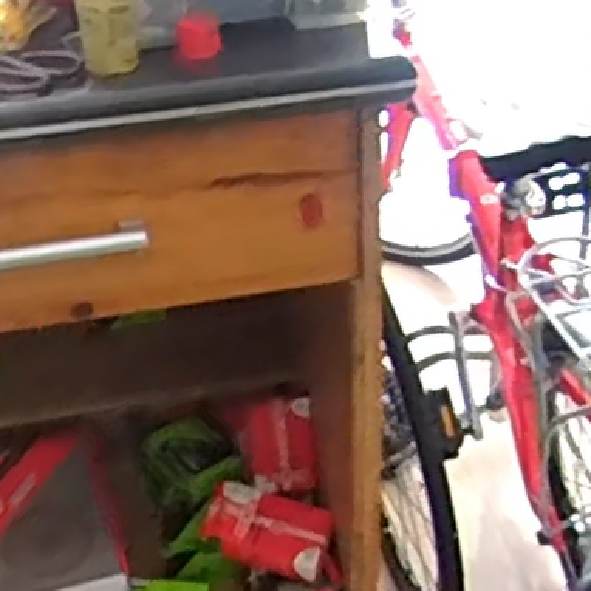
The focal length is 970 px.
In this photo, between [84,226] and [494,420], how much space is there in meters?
0.988

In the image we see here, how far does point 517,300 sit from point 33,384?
0.637 meters

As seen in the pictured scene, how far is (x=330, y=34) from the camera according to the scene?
0.840 m

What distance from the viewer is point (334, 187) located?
847mm

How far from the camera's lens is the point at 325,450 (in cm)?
123.1

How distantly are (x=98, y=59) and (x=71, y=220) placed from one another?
0.459 ft

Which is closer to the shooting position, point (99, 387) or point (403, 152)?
point (99, 387)

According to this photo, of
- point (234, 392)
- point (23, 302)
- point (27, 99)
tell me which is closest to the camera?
point (27, 99)

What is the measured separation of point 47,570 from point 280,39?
2.455 ft

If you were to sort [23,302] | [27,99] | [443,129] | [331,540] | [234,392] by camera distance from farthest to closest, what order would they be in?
1. [443,129]
2. [234,392]
3. [331,540]
4. [23,302]
5. [27,99]

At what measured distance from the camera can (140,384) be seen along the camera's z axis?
4.231ft

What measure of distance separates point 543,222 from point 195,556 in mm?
827

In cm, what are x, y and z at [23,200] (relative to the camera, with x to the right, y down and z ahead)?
(-22.4, -7.8, 78.2)

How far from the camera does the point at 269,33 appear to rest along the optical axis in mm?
831

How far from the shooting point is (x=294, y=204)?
0.848 meters

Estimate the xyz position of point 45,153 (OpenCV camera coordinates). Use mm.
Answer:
(-204, -115, 772)

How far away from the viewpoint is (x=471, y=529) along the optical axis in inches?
62.16

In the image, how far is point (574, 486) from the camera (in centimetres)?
138.0

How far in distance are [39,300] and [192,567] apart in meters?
0.562

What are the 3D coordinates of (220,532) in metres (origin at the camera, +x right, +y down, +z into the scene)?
(-0.088, 0.274, 1.144)

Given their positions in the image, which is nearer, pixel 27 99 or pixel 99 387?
pixel 27 99

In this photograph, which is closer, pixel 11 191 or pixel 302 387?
pixel 11 191

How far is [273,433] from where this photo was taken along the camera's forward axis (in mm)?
1228
